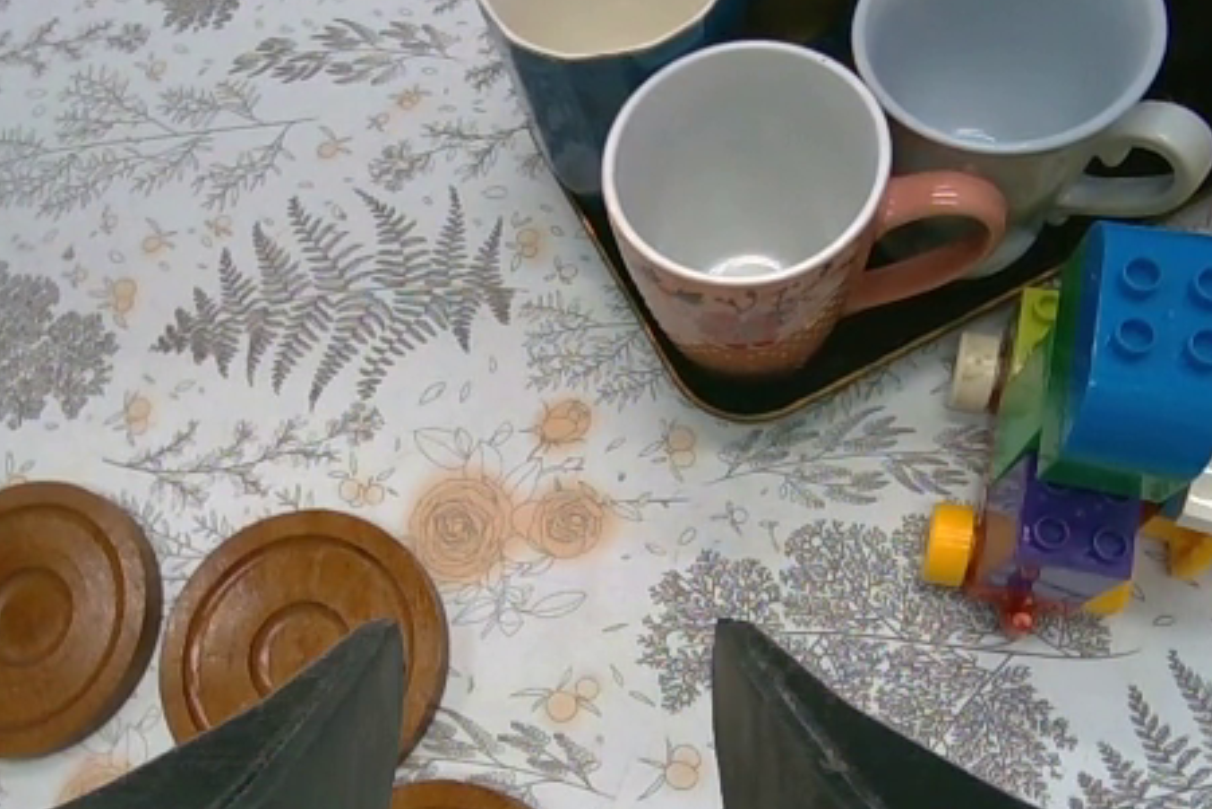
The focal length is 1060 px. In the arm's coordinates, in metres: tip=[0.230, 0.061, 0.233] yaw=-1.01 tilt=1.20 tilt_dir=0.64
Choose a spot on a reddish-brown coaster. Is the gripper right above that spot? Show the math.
Reddish-brown coaster: at (36, 595)
Spot straight below the gripper: (692, 768)
Gap right in the image ~ -0.255 m
Gap up in the image ~ 0.068 m
Image right, in the arm's axes = (cos(yaw), sin(yaw)) = (cos(-1.01), sin(-1.01)) = (0.532, -0.847)
Image up, in the arm's axes = (-sin(yaw), cos(yaw)) = (0.847, 0.532)
Move = gap right * image right + gap up * image up = -0.255 * (0.532, -0.847) + 0.068 * (0.847, 0.532) = (-0.078, 0.252) m
Goal = tip + move = (0.230, 0.061) + (-0.078, 0.252) = (0.152, 0.313) m
Distance to move = sqrt((-0.078)**2 + 0.252**2) = 0.264 m
Lined up (within 0.02 m)? 0.264 >= 0.02, so no
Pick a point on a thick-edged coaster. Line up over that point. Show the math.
Thick-edged coaster: at (291, 581)
Spot straight below the gripper: (692, 768)
Gap right in the image ~ -0.146 m
Gap up in the image ~ 0.069 m
Image right, in the arm's axes = (cos(yaw), sin(yaw)) = (cos(-1.01), sin(-1.01)) = (0.532, -0.847)
Image up, in the arm's axes = (-sin(yaw), cos(yaw)) = (0.847, 0.532)
Move = gap right * image right + gap up * image up = -0.146 * (0.532, -0.847) + 0.069 * (0.847, 0.532) = (-0.019, 0.160) m
Goal = tip + move = (0.230, 0.061) + (-0.019, 0.160) = (0.211, 0.221) m
Distance to move = sqrt((-0.019)**2 + 0.160**2) = 0.161 m
Lined up before the move (within 0.02 m)? 0.161 >= 0.02, so no
